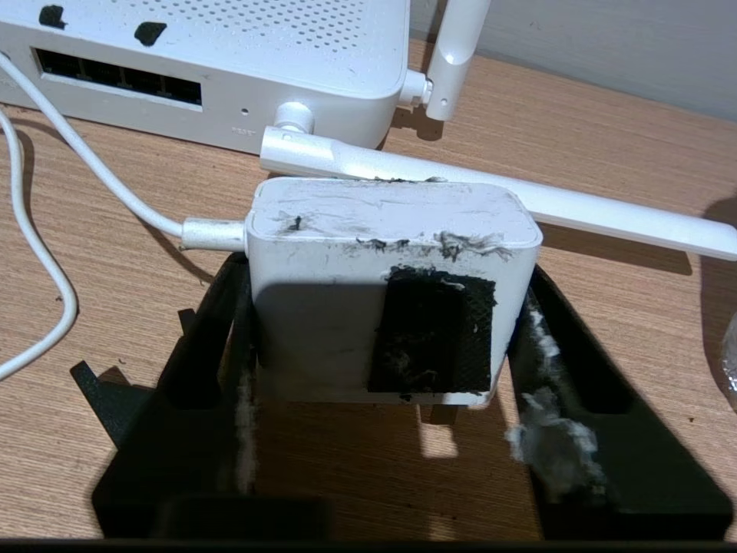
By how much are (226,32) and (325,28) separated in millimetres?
34

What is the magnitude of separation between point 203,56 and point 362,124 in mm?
54

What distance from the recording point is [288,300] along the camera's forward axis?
4.03 inches

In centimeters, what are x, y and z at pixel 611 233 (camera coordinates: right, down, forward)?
(7.8, -1.4, 16.6)

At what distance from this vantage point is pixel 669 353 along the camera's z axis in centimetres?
17.0

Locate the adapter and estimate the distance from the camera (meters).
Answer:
[383, 283], 0.100 meters

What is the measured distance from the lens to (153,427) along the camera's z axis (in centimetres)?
7.1

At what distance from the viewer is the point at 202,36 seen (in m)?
0.155

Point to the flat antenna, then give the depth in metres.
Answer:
[603, 213], 0.164 metres

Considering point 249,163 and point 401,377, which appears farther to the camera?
point 249,163

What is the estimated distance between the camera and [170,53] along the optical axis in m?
0.148

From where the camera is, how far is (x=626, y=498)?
66 mm

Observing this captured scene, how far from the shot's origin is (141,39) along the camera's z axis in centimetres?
14.7

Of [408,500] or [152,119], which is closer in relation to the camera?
[408,500]

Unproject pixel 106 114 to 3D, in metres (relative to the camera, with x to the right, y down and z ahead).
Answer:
(-0.090, -0.056, 0.166)

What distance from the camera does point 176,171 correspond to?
0.545 ft

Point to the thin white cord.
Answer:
(26, 227)

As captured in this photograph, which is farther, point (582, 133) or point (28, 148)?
point (582, 133)

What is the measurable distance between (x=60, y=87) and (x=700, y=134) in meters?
0.286
